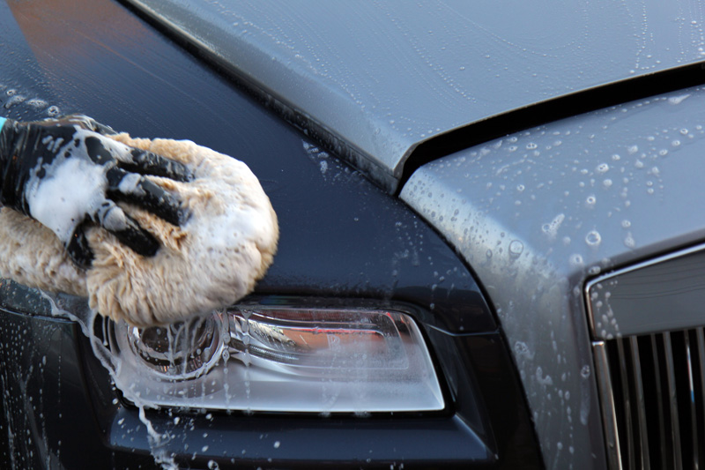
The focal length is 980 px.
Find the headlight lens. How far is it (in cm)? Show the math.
Position in the image: (281, 361)
Edge pixels: (112, 353), (432, 366)
Apparent size = √((432 − 112)² + (366 − 353)²) = 320 px
True size ≈ 31.0 cm
Depth = focal length × true size ÷ apparent size = 980 × 31.0 ÷ 320 = 94.9 cm
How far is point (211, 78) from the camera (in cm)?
109.5
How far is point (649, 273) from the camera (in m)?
0.87
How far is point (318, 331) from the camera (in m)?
0.94
